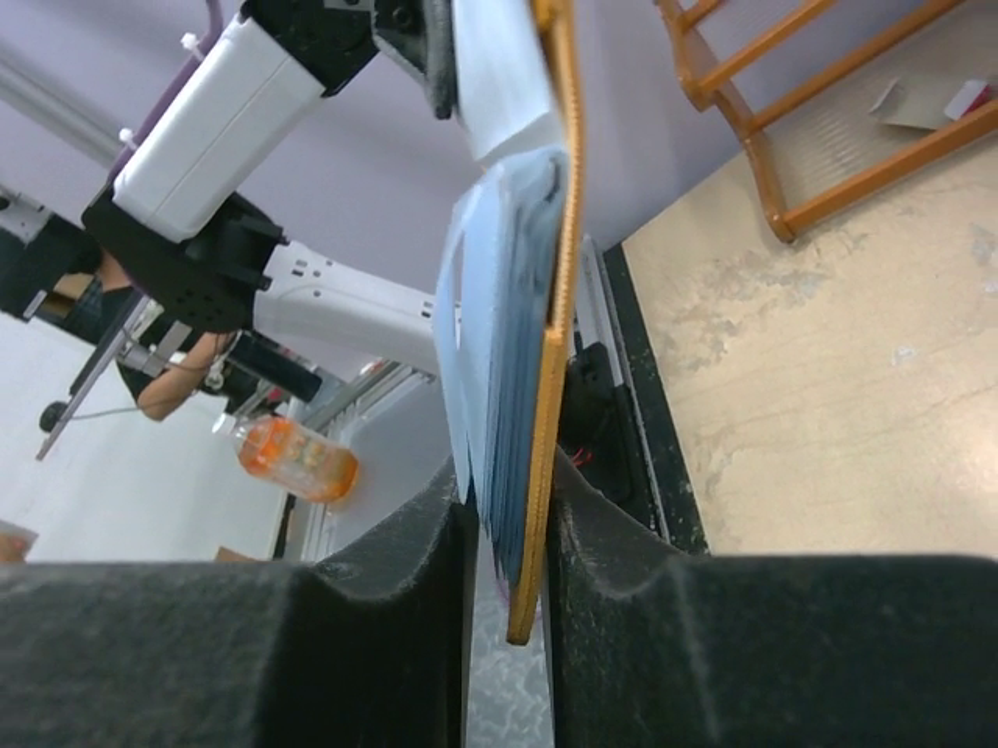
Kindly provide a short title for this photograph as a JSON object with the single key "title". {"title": "Robotic Gripper Holding a Thin Book-Like Object"}
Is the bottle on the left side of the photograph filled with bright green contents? No, the bottle appears orange.
fingers to the orange cover @ [549, 391] how far
I need it in centimeters. Use a full sentence. The straight-line distance between the gripper tips and the orange cover @ [549, 391] is 5.6 cm.
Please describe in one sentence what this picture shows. Dark gripper fingers hold a thin, pale blue and orange-edged object resembling a book, with a white and black robotic arm, a bottle and an orange-framed rack in view.
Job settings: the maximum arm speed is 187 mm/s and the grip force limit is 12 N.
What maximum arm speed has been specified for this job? 187 mm/s
